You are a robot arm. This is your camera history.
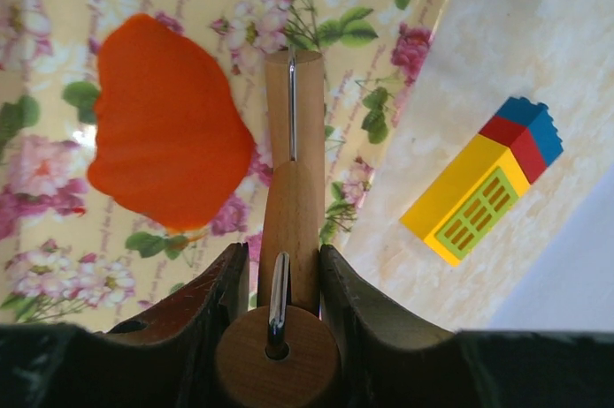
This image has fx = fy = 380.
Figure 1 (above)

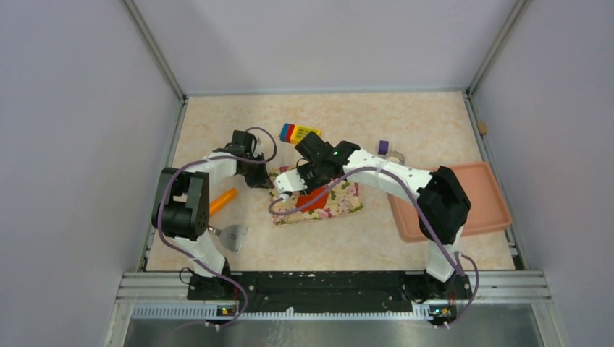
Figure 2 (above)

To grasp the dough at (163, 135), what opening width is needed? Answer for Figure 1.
0.089 meters

